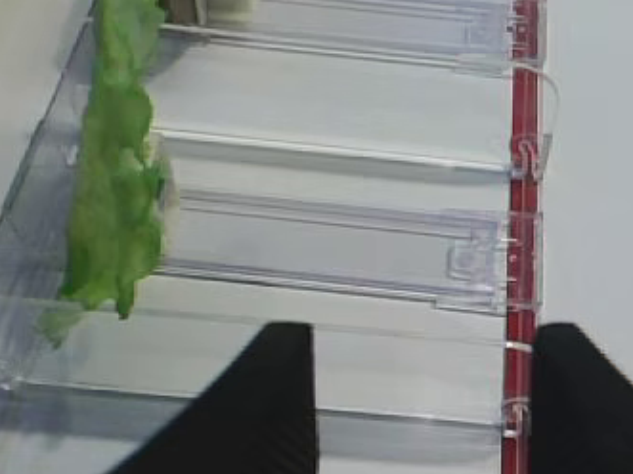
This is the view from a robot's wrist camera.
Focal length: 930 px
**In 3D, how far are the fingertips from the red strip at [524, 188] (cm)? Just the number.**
24.0

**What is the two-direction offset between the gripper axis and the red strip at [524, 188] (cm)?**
right 3.8, down 6.8

